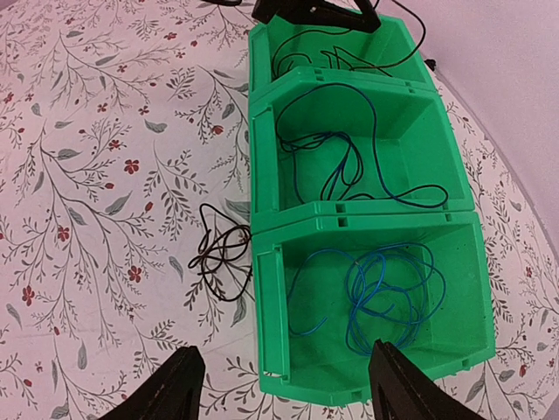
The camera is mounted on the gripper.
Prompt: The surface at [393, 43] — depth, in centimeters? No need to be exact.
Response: Around 30 cm.

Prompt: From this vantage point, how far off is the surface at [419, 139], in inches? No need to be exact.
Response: I'd say 11 in.

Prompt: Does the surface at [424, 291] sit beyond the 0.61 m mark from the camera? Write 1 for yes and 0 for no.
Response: 0

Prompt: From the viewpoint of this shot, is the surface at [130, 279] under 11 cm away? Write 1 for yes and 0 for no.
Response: 0

